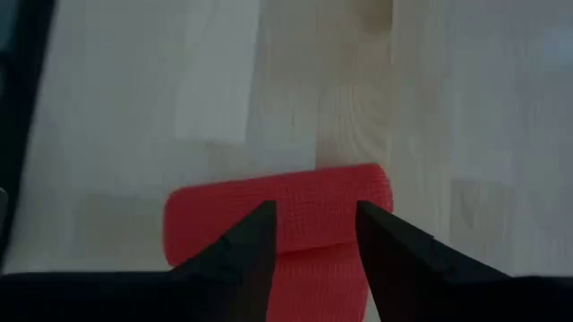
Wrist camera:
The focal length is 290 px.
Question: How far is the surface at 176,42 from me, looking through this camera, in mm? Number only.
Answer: 175

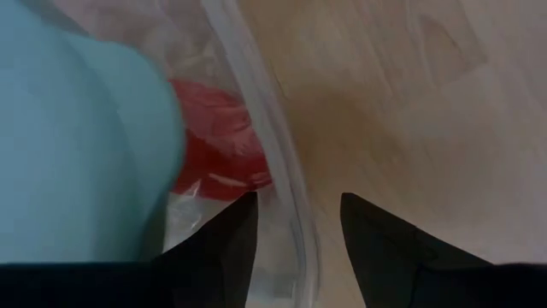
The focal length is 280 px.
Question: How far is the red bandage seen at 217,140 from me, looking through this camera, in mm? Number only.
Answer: 128

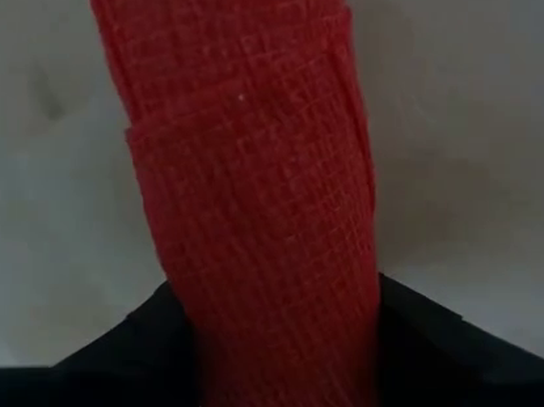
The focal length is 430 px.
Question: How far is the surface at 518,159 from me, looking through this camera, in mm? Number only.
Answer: 97

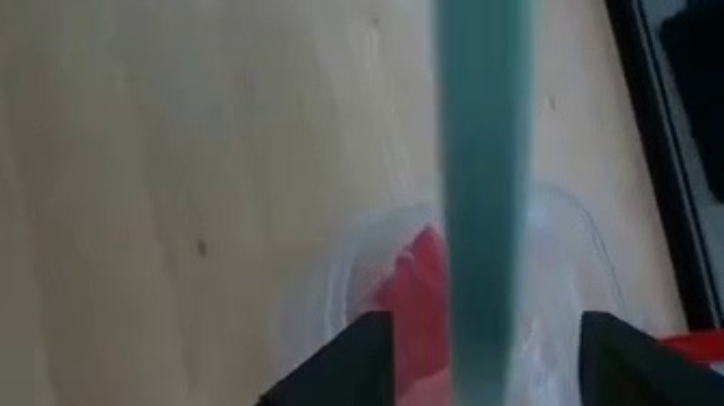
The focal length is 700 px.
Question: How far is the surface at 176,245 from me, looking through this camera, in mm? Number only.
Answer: 269

